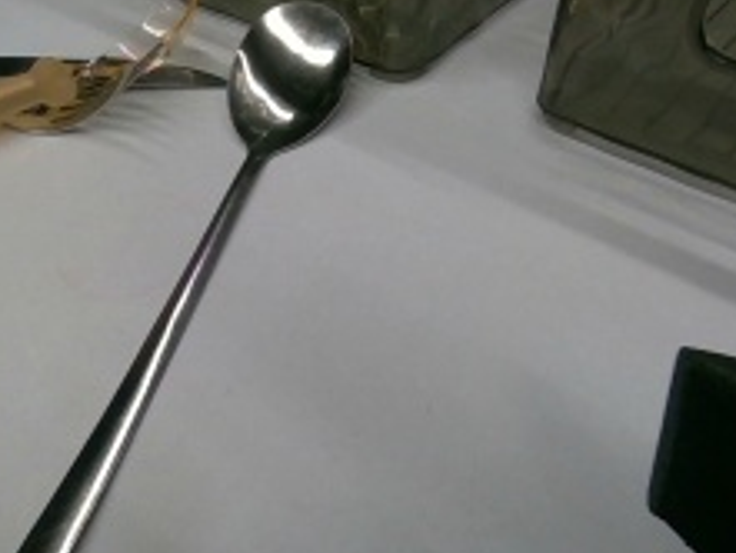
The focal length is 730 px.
In the depth comparison of the spot at (148,491) and the steel spoon seen at (184,291), the closer one is the spot at (148,491).
The camera sees the spot at (517,64) at a depth of 236 mm.
Measured from the camera, the closer of the spot at (334,481) and the spot at (651,124) is the spot at (334,481).
Of the spot at (454,278) and the spot at (624,151), the shallower in depth is the spot at (454,278).
By my estimate, the spot at (234,118) is 212 mm from the camera.
The 3D distance between the steel spoon seen at (184,291) and the spot at (234,118) comes to 63 mm.
The actual distance between the spot at (454,278) and the spot at (624,151) is close to 65 mm.
